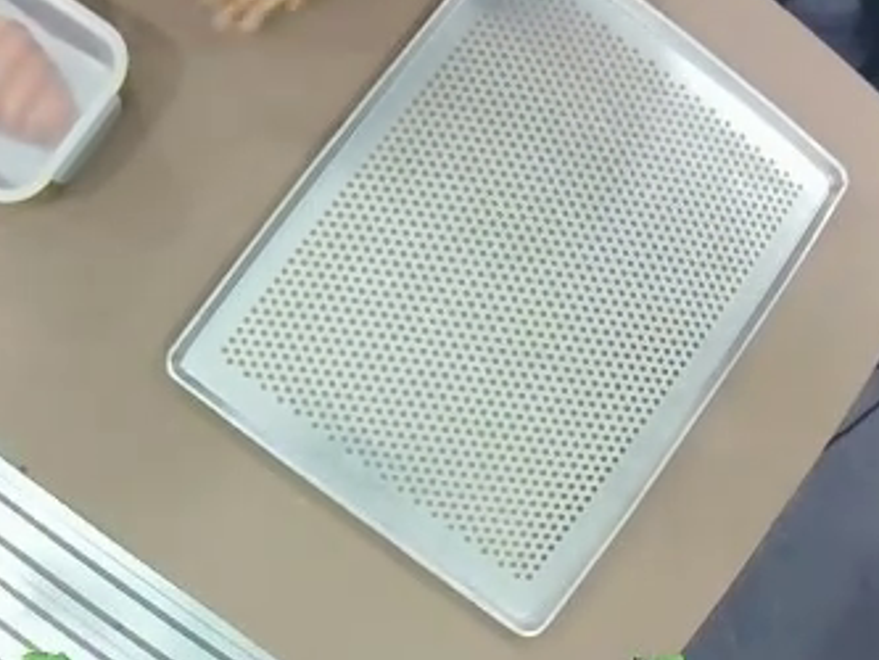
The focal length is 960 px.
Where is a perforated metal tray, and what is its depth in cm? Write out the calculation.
Location: (481, 323)
Edges: (336, 138), (702, 406)
Apparent span = sqrt((702 - 336)^2 + (406 - 138)^2) = 454 px
Physical span: about 30.7 cm
Depth = focal length * physical span / apparent span = 960 * 30.7 / 454 = 64.9 cm
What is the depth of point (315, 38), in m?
0.622
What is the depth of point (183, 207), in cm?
62.2
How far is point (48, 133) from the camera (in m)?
0.602
